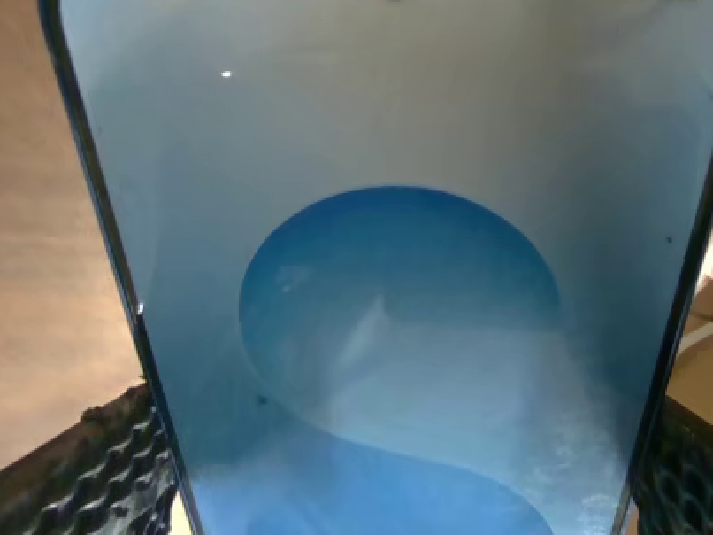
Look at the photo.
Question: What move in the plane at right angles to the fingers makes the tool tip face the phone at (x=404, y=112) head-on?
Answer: Left: 0.0 centimetres; up: 5.4 centimetres

